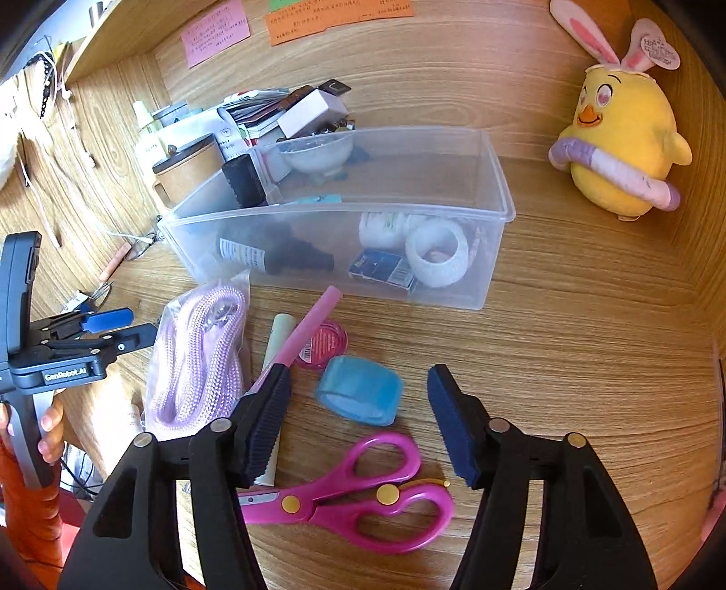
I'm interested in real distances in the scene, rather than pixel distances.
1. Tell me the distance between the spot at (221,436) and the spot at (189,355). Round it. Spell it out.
eleven centimetres
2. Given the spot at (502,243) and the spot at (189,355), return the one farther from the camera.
the spot at (502,243)
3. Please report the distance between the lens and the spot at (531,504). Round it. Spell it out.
nine centimetres
